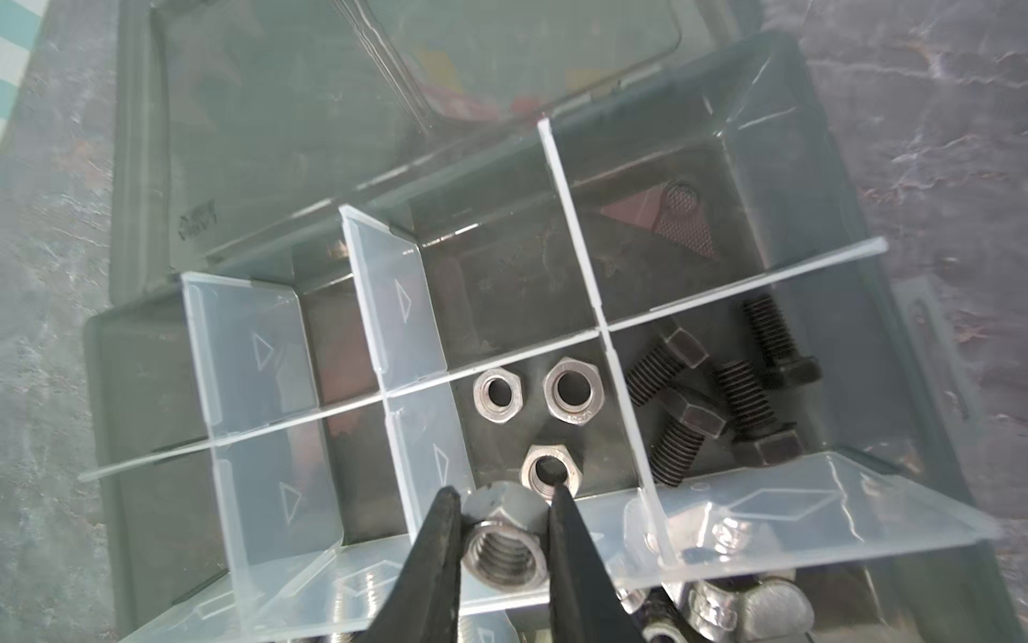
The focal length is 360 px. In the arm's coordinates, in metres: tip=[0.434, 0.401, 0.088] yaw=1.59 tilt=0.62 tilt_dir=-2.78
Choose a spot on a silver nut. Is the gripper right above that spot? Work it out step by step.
Silver nut: pixel (504, 543)
Going straight down, the gripper lands at: (501, 513)
Offset right in the picture: about 0.002 m
Offset up in the picture: about -0.004 m
Picture right, in the arm's axes = (cos(yaw), sin(yaw)) = (cos(1.59), sin(1.59)) = (-0.019, 1.000)
Picture up, in the arm's axes = (-sin(yaw), cos(yaw)) = (-1.000, -0.019)
Move = offset right * picture right + offset up * picture up = 0.002 * (-0.019, 1.000) + (-0.004) * (-1.000, -0.019) = (0.004, 0.002) m
New position = tip + move = (0.434, 0.401) + (0.004, 0.002) = (0.438, 0.403) m
Length of the move = sqrt(0.004^2 + 0.002^2) = 0.004 m
Lined up (within 0.02 m)? 0.004 < 0.02, so yes
